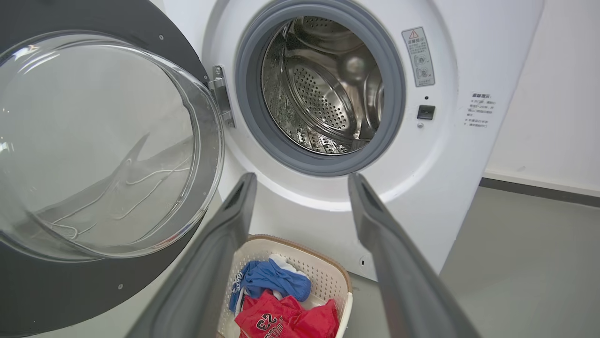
<question>What's the depth of point (335,170) in this frame?</question>
<answer>49.3 centimeters</answer>
<question>What's the depth of point (453,178) in this frame?</question>
<answer>37.3 centimeters</answer>
<question>What's the depth of point (254,56) in this frame?</question>
<answer>46.2 centimeters</answer>
<question>What's the depth of point (220,55) in this frame?</question>
<answer>48.2 centimeters</answer>
<question>What's the depth of point (277,268) in this frame?</question>
<answer>57.4 centimeters</answer>
<question>What's the depth of point (262,42) in this frame?</question>
<answer>44.4 centimeters</answer>
